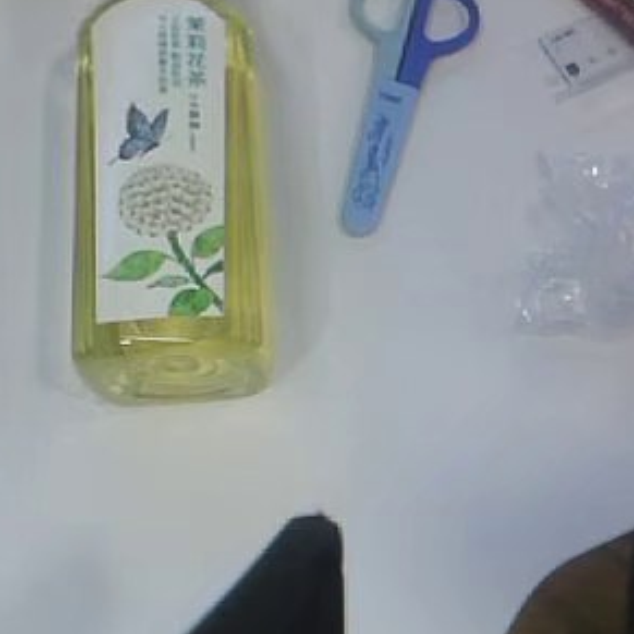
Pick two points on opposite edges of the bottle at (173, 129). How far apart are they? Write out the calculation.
Real size ~ 5.9 cm
Opposite edges: (79, 129), (262, 129)
Size in the image = 262 - 79 = 183 px
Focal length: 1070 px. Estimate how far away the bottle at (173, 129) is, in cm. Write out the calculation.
Distance = focal length * real size / size in the image = 1070 * 5.9 / 183 = 34.5 cm
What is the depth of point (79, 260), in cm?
33.7
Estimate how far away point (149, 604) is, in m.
0.36
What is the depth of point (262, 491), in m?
0.37
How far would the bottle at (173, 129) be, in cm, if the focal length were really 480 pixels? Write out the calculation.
Distance = focal length * real size / size in the image = 480 * 5.9 / 183 = 15.5 cm
